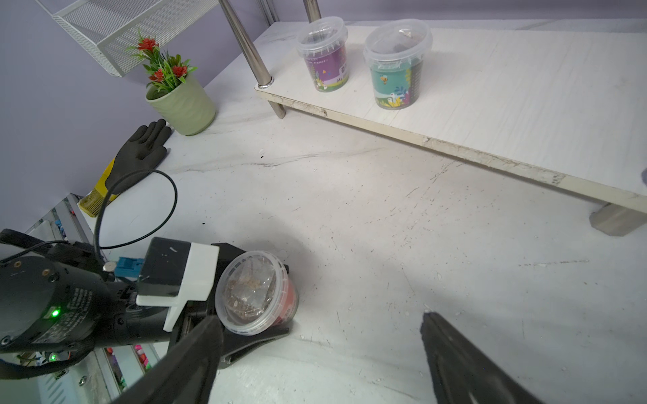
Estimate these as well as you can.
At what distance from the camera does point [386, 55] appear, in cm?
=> 22.9
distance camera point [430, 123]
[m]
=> 0.251
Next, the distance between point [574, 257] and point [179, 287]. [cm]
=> 33.6
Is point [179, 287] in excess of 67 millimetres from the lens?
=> Yes.
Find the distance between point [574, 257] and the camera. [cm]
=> 20.7
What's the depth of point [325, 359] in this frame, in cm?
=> 22.1
